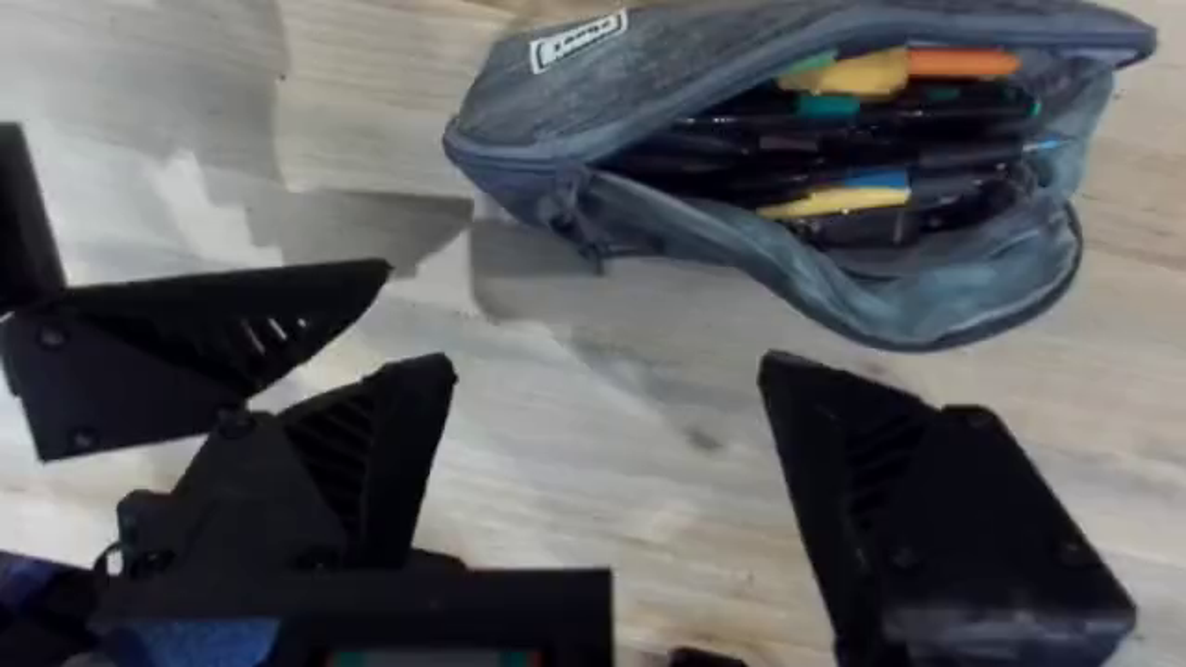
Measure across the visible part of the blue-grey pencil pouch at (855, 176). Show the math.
Actual size ≈ 22.5 cm
Edge pixels: (464, 176), (1083, 176)
Size in the image = 1083 - 464 = 619 px
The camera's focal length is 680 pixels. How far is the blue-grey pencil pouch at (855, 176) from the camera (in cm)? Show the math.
Depth = focal length × actual size / size in the image = 680 × 22.5 / 619 = 24.7 cm
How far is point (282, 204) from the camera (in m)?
0.318
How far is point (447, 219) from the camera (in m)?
0.314
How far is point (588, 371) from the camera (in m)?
0.337
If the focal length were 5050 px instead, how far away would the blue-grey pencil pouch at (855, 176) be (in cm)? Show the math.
Depth = focal length × actual size / size in the image = 5050 × 22.5 / 619 = 183.6 cm
